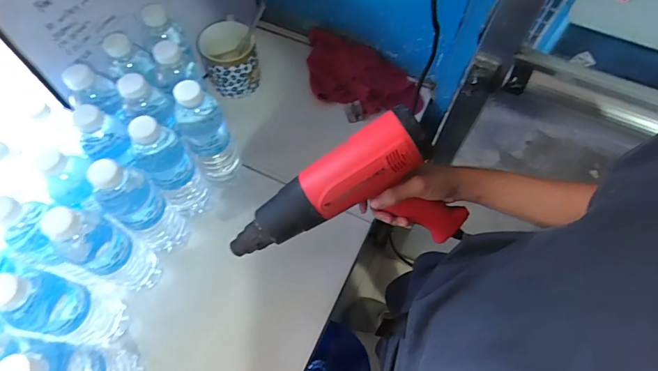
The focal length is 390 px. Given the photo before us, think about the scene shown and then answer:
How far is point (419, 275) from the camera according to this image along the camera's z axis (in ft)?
1.96

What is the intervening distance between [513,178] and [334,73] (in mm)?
370

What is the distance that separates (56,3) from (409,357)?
552mm

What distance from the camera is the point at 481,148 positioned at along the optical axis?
1621mm

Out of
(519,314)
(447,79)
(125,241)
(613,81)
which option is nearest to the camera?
(519,314)

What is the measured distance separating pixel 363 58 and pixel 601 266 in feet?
1.79

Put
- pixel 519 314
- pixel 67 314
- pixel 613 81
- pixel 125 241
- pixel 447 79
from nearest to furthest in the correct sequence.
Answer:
pixel 519 314 → pixel 67 314 → pixel 125 241 → pixel 613 81 → pixel 447 79

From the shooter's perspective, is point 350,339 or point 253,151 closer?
point 253,151

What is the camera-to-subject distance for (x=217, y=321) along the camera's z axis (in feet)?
1.74

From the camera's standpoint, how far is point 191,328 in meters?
0.52

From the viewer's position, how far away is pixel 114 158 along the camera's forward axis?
1.573 ft

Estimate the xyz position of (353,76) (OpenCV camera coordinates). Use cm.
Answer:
(4.3, -19.5, 70.2)

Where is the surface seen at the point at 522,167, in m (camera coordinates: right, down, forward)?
(0.798, -0.076, 1.625)

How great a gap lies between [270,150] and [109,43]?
0.31 metres

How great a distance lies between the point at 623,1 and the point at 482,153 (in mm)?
1246

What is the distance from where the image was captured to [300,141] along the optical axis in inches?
28.31

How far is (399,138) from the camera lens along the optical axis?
1.368ft

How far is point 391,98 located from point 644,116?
354 mm

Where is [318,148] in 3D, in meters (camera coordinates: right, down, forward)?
(-0.020, -0.068, 0.717)

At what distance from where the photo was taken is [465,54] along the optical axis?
60.7 centimetres

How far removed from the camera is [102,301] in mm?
523

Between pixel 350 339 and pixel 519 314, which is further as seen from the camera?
pixel 350 339
